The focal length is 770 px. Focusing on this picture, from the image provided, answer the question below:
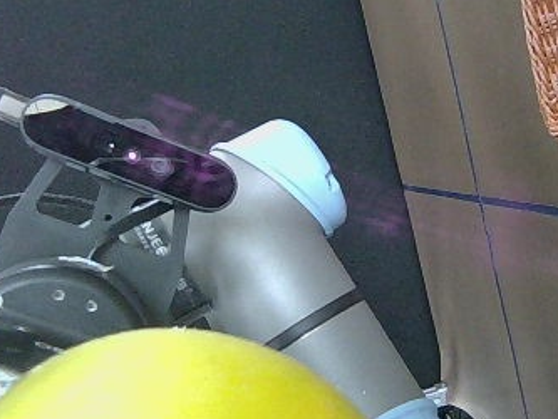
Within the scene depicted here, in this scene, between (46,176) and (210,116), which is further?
(210,116)

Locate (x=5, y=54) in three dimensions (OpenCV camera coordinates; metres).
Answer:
(-0.458, -0.261, 1.336)

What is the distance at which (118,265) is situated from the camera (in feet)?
1.090

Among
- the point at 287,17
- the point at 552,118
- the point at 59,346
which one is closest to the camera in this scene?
the point at 59,346

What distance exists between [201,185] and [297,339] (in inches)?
4.70

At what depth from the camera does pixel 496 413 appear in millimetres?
1151

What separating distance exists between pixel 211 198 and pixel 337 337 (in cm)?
12.4

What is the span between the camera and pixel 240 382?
125mm

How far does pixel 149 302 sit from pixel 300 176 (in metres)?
0.139

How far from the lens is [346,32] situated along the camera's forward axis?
1.360 m

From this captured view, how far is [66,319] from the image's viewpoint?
0.963 ft

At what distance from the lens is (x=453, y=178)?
1.084m

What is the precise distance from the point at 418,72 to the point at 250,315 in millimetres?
788

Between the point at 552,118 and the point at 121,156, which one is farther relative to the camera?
the point at 552,118

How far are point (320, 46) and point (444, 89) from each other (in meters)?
0.391

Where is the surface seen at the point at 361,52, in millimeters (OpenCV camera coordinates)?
(145, -277, 1365)

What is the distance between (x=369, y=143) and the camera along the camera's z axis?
4.527 feet

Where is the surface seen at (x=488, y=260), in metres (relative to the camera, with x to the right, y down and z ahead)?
(0.280, 0.068, 1.021)

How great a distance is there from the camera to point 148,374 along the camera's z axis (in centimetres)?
12.2

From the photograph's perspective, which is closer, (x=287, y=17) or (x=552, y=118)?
(x=552, y=118)

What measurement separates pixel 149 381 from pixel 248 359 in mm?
22

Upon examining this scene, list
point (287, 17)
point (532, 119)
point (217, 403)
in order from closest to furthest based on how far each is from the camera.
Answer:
point (217, 403) → point (532, 119) → point (287, 17)

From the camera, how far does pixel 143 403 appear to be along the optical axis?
0.369 feet
